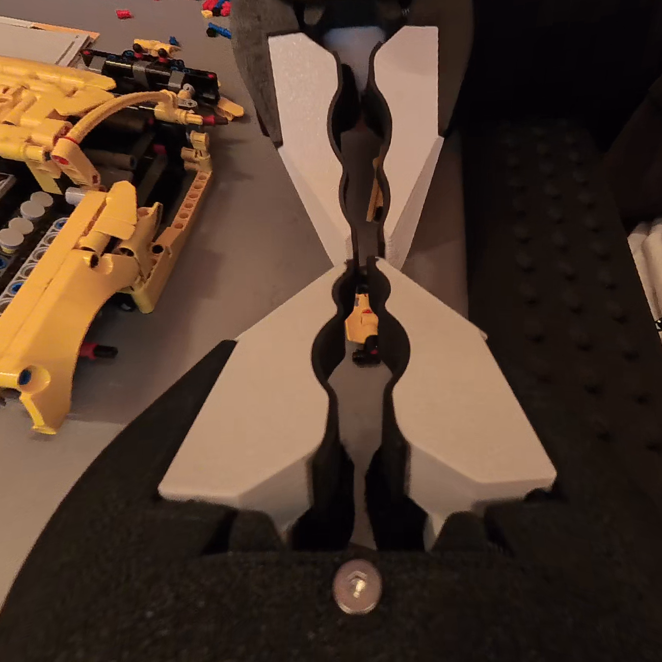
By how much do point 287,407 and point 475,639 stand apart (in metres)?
0.046

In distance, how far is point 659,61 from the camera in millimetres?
243

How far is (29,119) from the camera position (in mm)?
168

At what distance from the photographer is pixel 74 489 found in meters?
0.071

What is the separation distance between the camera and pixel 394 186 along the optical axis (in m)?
0.153

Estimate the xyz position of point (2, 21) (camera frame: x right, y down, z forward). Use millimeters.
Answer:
(-248, -239, 321)

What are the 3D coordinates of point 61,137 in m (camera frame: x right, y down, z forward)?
(-0.105, -0.078, 0.168)

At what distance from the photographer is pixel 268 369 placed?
0.293ft

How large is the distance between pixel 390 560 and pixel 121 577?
36 millimetres

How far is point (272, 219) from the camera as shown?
9.51 inches

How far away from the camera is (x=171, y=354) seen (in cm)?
19.7

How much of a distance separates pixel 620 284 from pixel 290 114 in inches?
7.50

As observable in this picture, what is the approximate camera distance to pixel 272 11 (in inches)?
5.83

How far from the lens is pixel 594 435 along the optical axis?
16.6cm

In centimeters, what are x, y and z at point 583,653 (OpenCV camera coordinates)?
(2.8, 3.5, 4.5)
